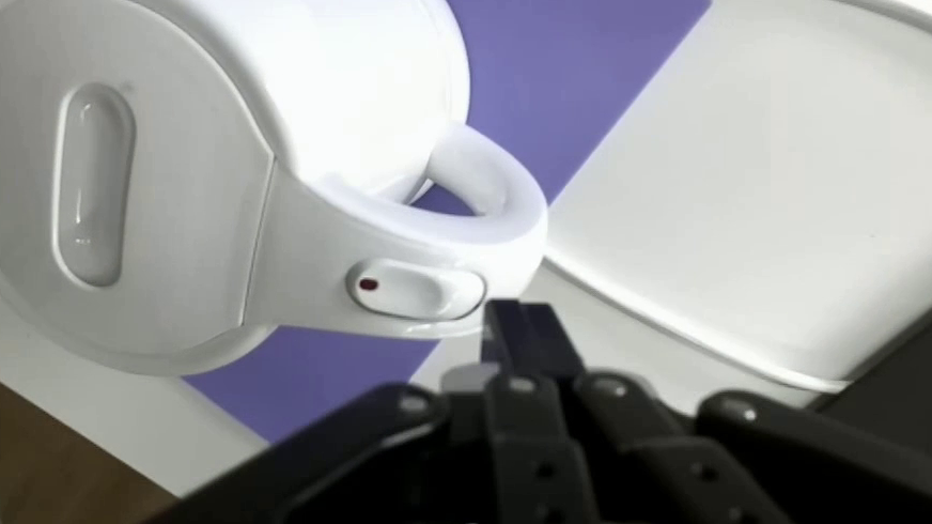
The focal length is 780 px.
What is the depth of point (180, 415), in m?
0.485
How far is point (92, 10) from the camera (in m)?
0.197
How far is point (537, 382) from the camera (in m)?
0.128
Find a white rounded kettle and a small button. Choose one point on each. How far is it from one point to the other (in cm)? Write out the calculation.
White rounded kettle: pixel (180, 109), depth ≈ 19.9 cm
Small button: pixel (399, 288), depth ≈ 20.6 cm
Difference in the image plane ≈ 7.2 cm
Depth difference = 20.6 - 19.9 = 0.7 cm
Straight-line distance = √(difference in the image plane² + depth difference²) = √(7.2² + 0.7²) = 7.2 cm
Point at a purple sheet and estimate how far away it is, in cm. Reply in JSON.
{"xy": [574, 10], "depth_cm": 33.0}
